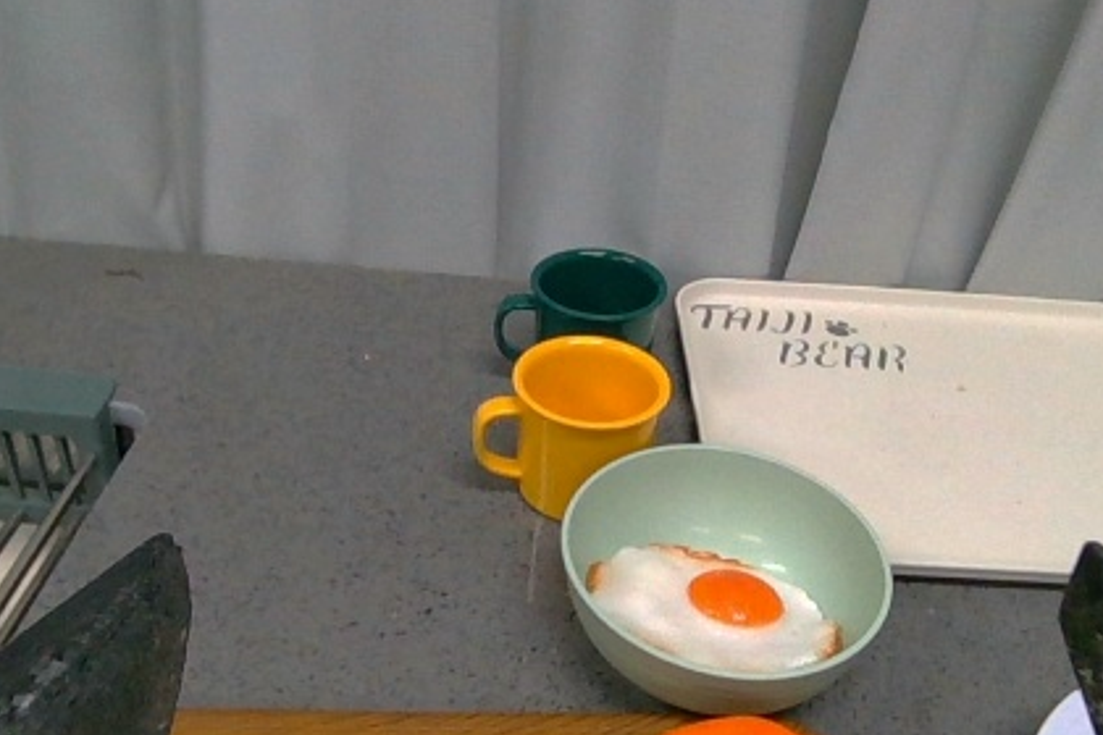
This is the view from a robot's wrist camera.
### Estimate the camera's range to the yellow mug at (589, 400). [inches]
21.2

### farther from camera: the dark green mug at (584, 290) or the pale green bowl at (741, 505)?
dark green mug

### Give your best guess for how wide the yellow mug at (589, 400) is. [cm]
9.0

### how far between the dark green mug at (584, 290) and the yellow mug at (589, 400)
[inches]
3.9

